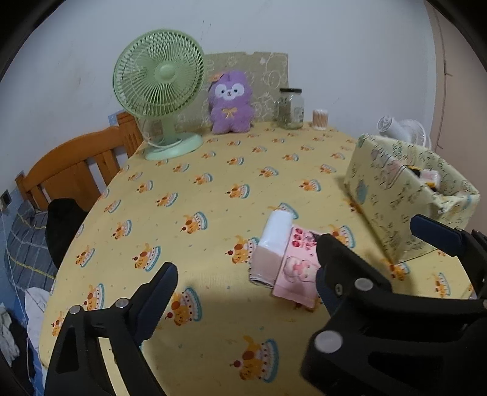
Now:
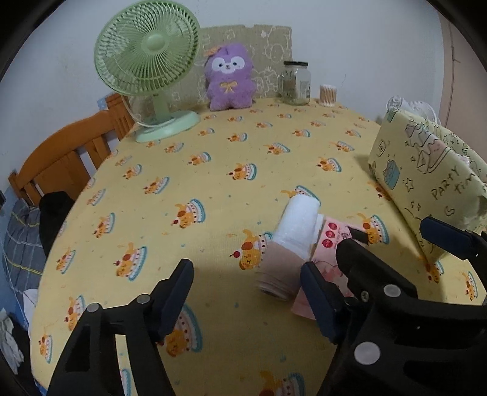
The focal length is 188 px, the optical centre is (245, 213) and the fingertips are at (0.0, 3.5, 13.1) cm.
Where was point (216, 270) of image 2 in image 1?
[214, 263]
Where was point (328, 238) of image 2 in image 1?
[296, 240]
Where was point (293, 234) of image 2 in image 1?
[273, 238]
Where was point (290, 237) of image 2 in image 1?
[271, 241]
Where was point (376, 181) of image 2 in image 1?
[350, 198]
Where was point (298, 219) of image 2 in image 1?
[277, 228]
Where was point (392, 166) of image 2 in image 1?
[361, 184]
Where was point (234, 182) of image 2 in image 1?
[231, 199]
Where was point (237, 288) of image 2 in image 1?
[229, 276]
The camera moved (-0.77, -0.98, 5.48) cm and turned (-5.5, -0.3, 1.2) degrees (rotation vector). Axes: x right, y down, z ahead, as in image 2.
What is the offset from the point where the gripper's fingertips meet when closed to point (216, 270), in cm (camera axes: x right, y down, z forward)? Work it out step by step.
Same point in image 1: (214, 263)
Lens distortion: small
With the camera's turn undone = (214, 263) rotated by (5.5, 0.3, -1.2) degrees = (216, 245)
Disparity in y = 245 - 270 = -25 px
Pixels from centre = 245 - 213 = 32 px
Depth = (focal length · move down - pixels from centre · move ahead) / disparity = (188 · (-0.98) - 32 · 5.48) / (-25) = (-184.24 - 175.36) / (-25) = -359.6 / (-25) = 14.4 cm
Right of the camera ≈ -2.3 cm
Down from the camera ≈ 4.6 cm
Offset = (right, down, depth) - fingertips = (-2.3, 4.6, 14.4) - (0.0, 3.5, 13.1) = (-2.3, 1.1, 1.3) cm
Between the fingers? maybe
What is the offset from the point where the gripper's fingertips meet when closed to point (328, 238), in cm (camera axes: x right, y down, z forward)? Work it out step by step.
Same point in image 1: (296, 240)
Lens distortion: too large to triangulate
Estimated depth ≈ 13.3 cm
Right of the camera ≈ 6.3 cm
Down from the camera ≈ 2.0 cm
Offset = (right, down, depth) - fingertips = (6.3, 2.0, 13.3) - (0.0, 3.5, 13.1) = (6.3, -1.5, 0.2) cm
Between the fingers? no
